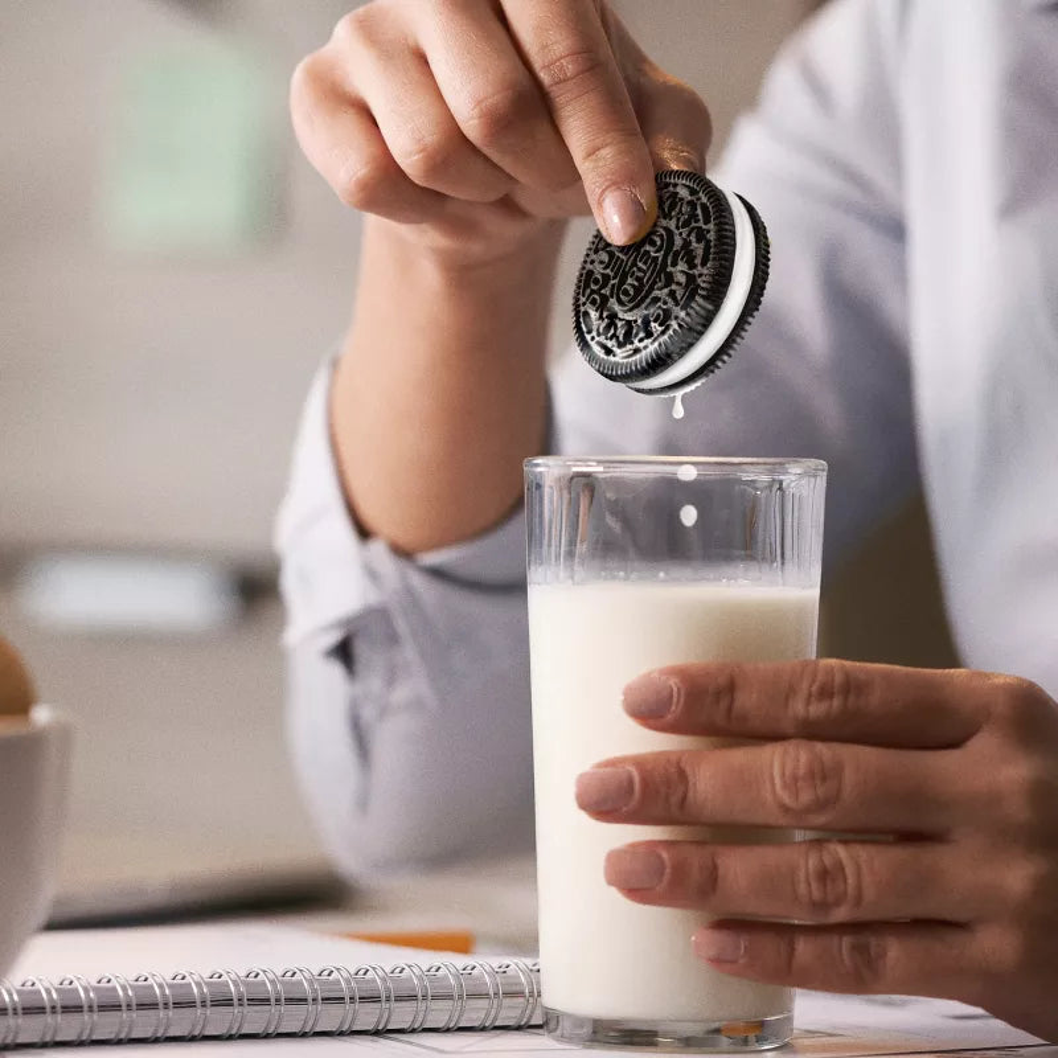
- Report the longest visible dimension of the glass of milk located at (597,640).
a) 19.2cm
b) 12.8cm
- b)
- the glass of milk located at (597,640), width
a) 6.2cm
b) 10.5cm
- a)
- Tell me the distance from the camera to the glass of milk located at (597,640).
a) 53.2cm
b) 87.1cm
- a)
